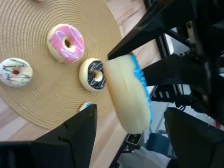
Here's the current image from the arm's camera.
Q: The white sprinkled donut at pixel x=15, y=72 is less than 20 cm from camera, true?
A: Nope.
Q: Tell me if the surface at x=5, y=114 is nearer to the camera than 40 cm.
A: Yep.
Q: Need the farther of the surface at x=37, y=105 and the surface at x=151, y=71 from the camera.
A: surface at x=37, y=105
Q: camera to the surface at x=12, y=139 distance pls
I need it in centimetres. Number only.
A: 26.5
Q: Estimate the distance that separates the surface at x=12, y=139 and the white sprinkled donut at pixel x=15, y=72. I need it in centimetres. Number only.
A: 11.7
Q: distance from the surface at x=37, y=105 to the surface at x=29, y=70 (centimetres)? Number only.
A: 7.0
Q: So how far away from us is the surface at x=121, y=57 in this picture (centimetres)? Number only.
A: 12.7
